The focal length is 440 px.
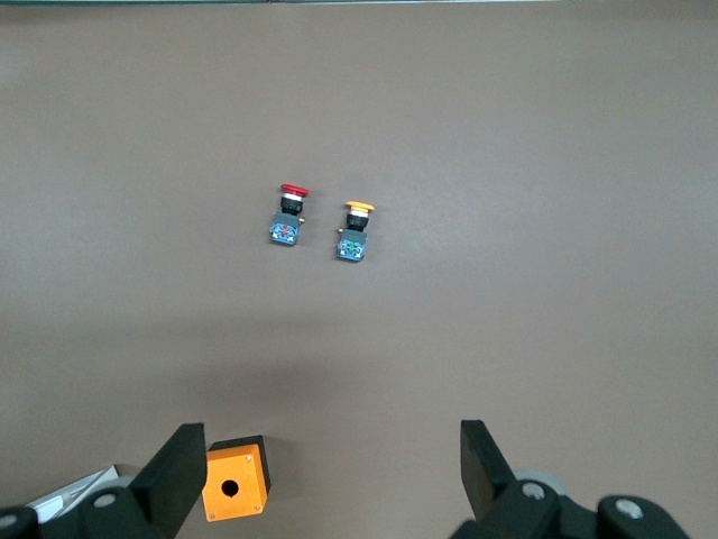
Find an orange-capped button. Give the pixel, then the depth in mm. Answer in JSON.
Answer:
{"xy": [356, 229], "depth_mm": 583}

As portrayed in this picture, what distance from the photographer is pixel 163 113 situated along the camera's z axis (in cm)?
59.0

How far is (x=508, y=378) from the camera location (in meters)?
0.613

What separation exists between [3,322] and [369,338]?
0.505 meters

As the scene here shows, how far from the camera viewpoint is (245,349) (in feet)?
1.981

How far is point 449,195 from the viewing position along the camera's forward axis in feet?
1.977

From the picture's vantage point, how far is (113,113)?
0.589 m

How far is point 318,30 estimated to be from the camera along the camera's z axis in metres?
0.591

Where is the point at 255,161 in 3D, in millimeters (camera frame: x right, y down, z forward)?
(-146, -151, 595)

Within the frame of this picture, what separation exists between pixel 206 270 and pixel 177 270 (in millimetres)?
40

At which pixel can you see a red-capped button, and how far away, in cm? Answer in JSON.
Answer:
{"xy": [290, 213], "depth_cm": 57.6}

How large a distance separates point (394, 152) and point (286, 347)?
30.9cm

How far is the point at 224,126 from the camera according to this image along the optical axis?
0.593 metres

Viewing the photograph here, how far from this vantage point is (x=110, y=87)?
1.929ft

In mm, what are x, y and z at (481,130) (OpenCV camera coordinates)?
(166, -195, 600)

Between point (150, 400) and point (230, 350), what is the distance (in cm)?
13.2
